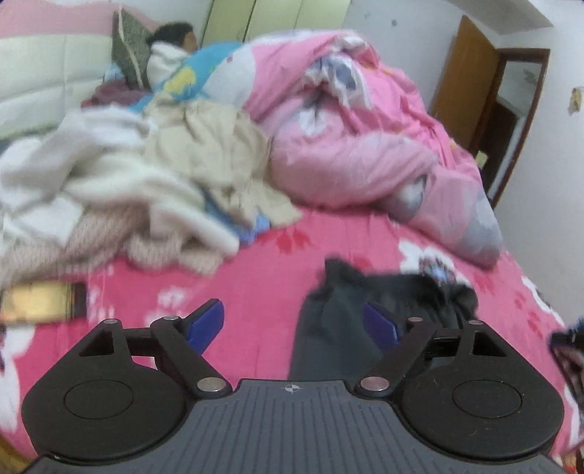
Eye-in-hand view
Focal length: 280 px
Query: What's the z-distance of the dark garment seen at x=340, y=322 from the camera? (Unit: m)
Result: 0.410 m
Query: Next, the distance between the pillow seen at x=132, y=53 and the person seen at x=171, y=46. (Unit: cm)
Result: 17.7 cm
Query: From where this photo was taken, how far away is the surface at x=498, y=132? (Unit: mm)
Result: 2192 mm
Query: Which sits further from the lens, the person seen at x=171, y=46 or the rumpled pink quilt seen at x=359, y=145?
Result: the person
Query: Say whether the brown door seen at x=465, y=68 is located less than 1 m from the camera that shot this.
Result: no
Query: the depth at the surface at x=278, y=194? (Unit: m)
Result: 0.722 m
